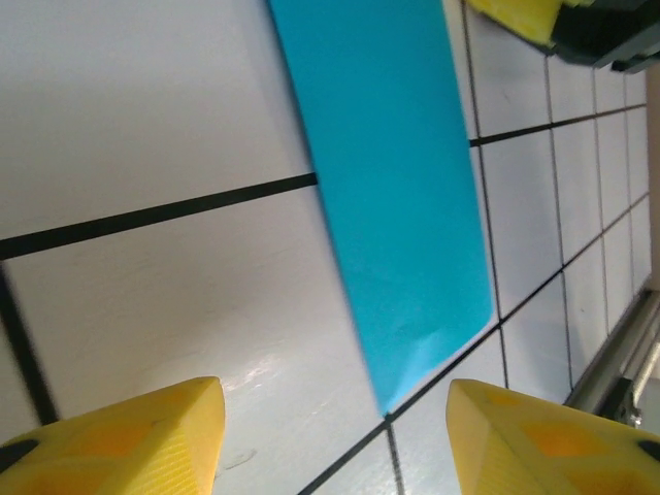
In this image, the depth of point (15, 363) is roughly 8.3 cm.
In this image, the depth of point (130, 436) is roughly 7.2 cm.
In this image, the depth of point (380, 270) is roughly 15.8 cm.
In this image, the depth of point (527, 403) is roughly 7.6 cm.
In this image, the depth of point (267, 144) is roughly 12.3 cm.
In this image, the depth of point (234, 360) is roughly 11.7 cm.
